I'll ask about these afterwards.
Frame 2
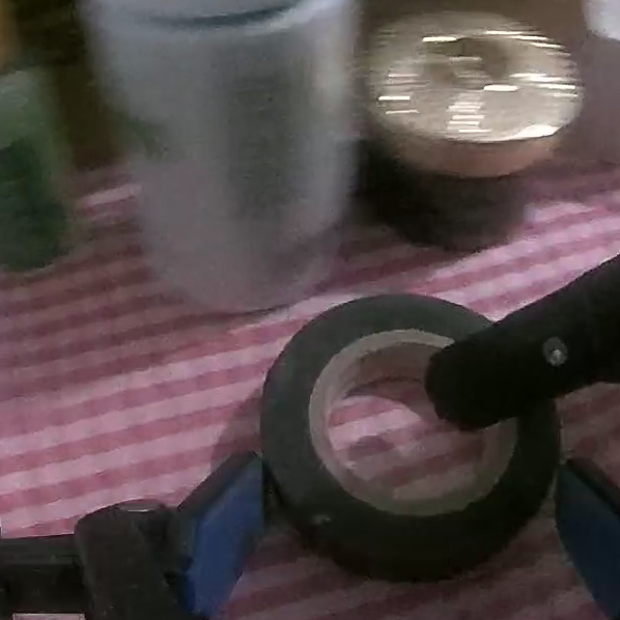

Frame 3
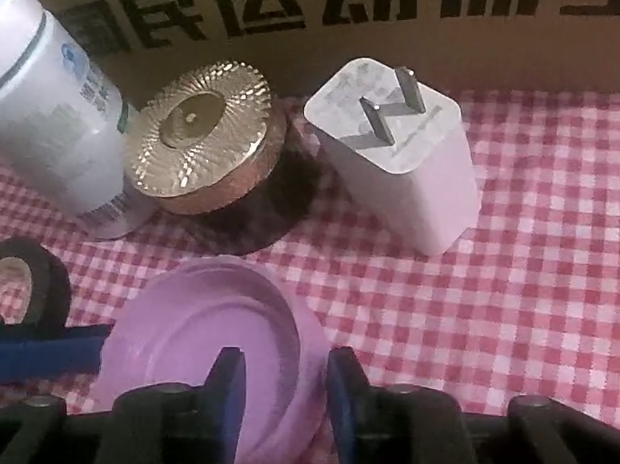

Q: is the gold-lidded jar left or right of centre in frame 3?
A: Left.
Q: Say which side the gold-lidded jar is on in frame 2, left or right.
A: Right.
